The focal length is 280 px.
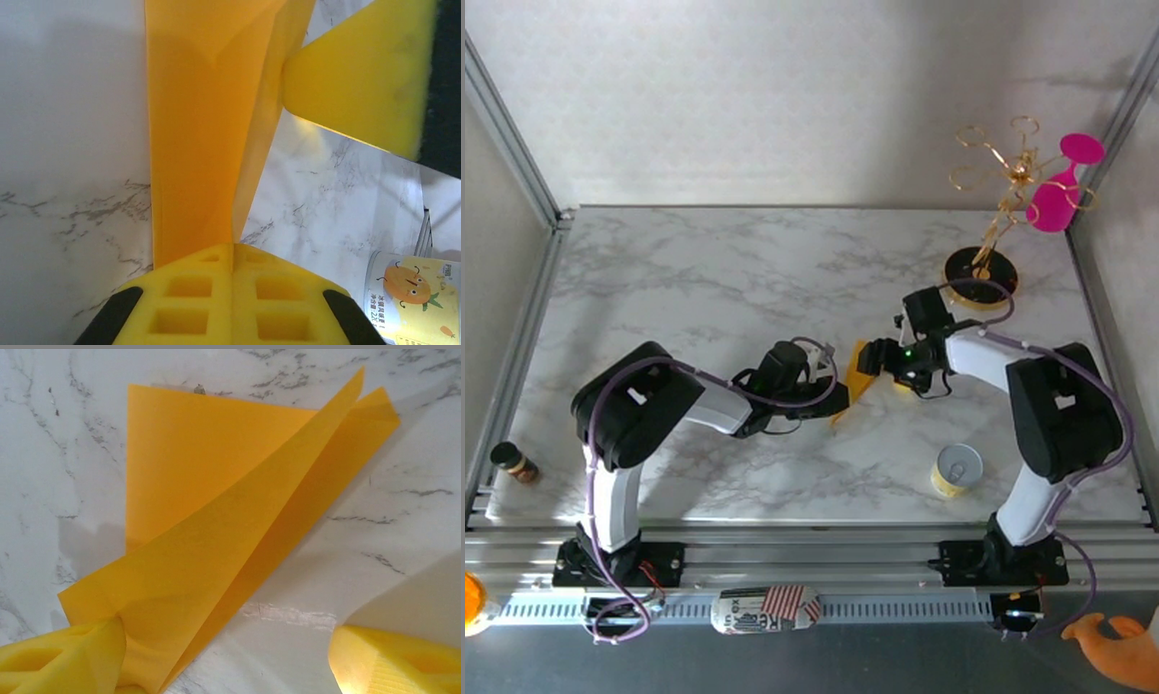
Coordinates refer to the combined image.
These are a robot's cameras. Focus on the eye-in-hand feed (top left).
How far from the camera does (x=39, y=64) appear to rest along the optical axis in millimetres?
62

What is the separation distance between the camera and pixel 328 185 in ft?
0.591

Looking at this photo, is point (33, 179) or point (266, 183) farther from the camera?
point (266, 183)

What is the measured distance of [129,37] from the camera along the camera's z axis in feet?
0.258

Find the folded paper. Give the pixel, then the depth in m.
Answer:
[201,129], 0.095 m

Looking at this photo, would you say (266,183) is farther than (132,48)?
Yes

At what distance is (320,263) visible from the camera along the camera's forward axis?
16.6 centimetres

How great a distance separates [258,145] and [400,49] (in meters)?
0.071

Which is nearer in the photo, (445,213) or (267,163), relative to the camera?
(267,163)

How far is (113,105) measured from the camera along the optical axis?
7.5cm

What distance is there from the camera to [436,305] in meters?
0.197

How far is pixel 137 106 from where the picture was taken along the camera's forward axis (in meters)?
0.080

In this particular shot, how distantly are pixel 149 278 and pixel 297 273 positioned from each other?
0.036m

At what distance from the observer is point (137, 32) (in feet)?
0.265

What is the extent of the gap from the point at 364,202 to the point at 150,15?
219 mm

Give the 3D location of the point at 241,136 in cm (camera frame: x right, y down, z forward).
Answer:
(0.5, -1.4, 10.9)

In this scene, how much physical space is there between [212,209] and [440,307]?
7.88 inches

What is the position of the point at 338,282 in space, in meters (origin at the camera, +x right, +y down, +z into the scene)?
(0.073, 0.075, 0.188)
